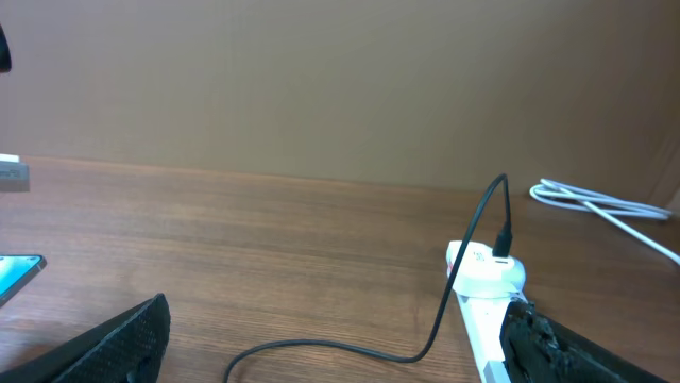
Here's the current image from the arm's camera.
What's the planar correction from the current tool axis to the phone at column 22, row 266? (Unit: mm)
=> Left: 251 millimetres, down: 97 millimetres.
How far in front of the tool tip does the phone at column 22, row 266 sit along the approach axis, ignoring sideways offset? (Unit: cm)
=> ~14.8 centimetres.
